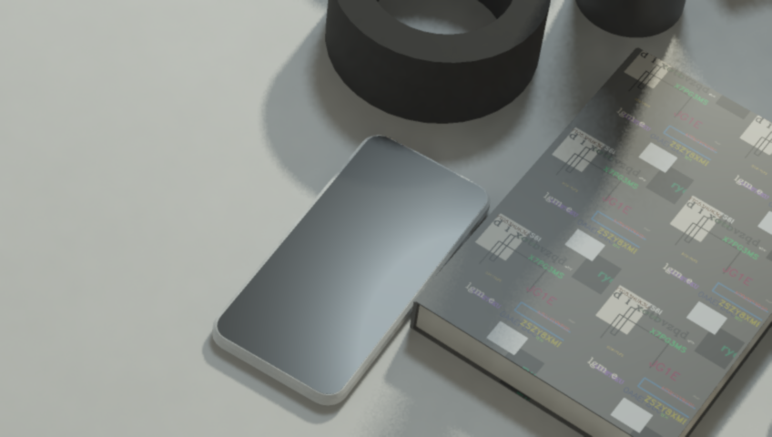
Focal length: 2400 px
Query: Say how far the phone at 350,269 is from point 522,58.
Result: Approx. 0.147 m
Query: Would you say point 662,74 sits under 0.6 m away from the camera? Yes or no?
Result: No
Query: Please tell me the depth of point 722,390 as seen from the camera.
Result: Approx. 1.136 m
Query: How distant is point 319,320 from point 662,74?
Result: Approx. 0.229 m
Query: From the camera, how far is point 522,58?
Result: Approx. 1.208 m
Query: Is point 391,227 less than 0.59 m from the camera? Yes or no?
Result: No
